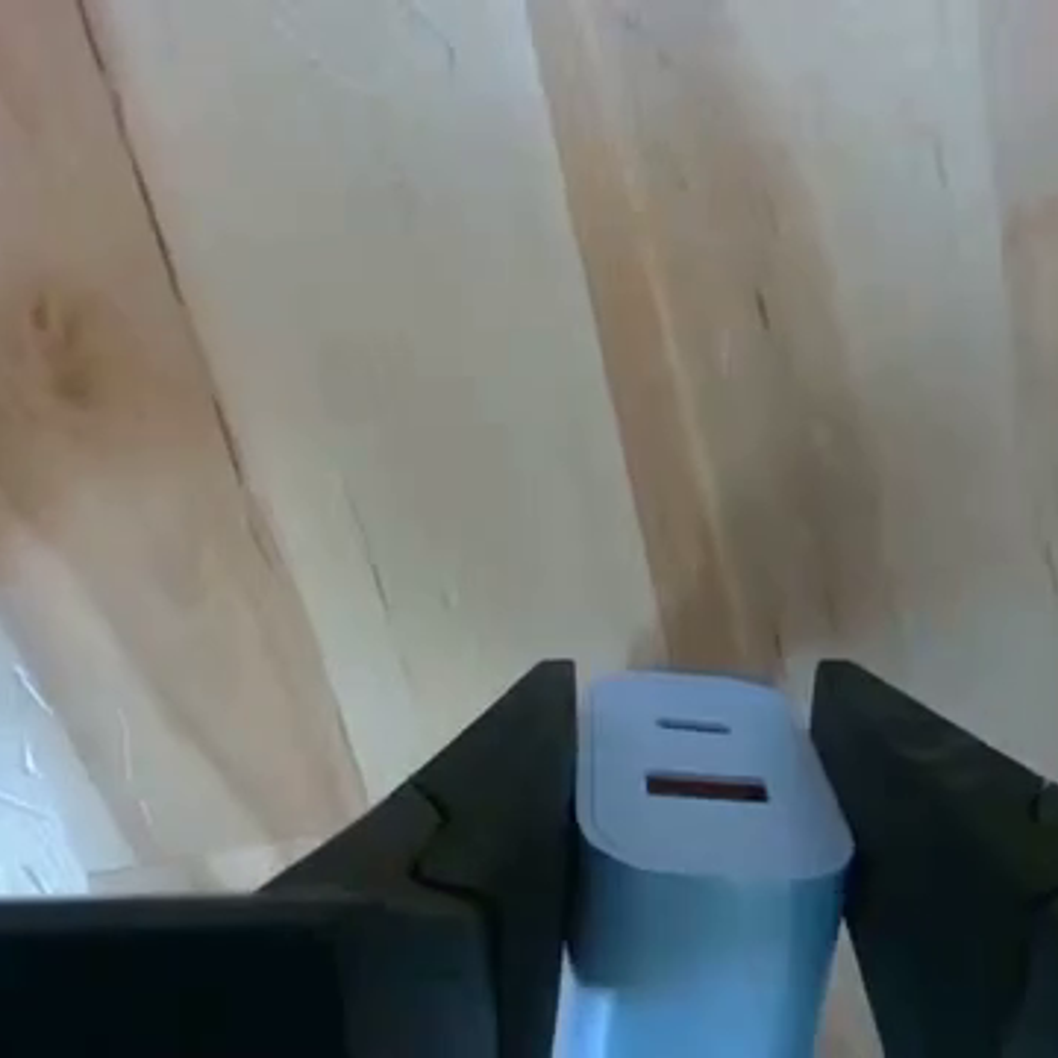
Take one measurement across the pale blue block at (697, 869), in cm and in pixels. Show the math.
True size: about 2.3 cm
Opposite edges: (579, 862), (843, 879)
Size in the image = sqrt((843 - 579)^2 + (879 - 862)^2) = 265 px
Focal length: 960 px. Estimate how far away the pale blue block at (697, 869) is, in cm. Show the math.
Depth = focal length * true size / size in the image = 960 * 2.3 / 265 = 8.3 cm
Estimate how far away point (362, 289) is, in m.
0.113
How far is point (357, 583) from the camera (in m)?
0.123
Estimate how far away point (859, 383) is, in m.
0.117
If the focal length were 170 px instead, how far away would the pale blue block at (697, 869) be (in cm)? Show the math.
Depth = focal length * true size / size in the image = 170 * 2.3 / 265 = 1.5 cm
